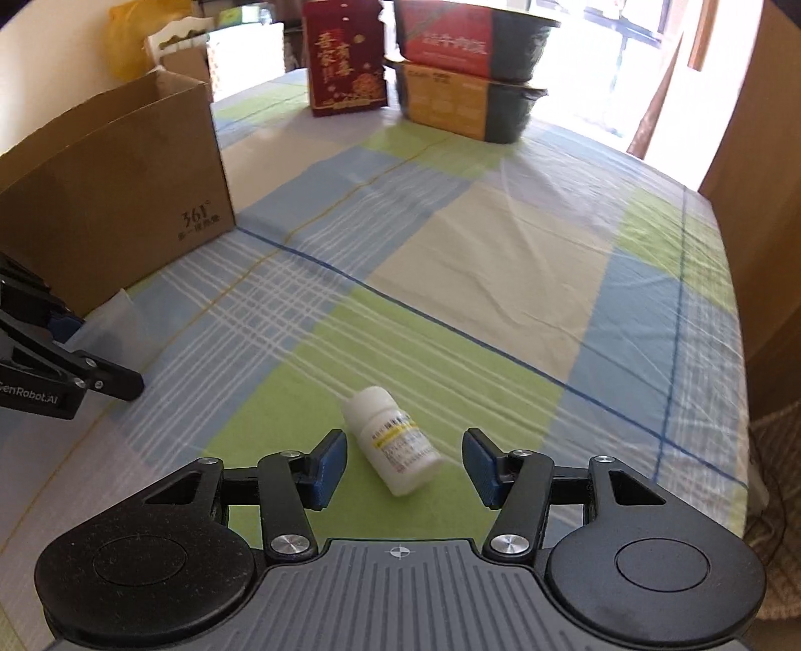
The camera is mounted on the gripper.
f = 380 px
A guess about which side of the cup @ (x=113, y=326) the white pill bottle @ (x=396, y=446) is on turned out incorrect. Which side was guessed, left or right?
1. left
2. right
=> 1
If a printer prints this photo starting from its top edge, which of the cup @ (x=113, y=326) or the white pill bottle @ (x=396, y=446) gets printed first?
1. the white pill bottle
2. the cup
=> 2
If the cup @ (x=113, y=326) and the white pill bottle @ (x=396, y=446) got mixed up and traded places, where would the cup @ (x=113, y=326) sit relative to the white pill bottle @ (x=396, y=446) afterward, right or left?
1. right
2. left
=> 1
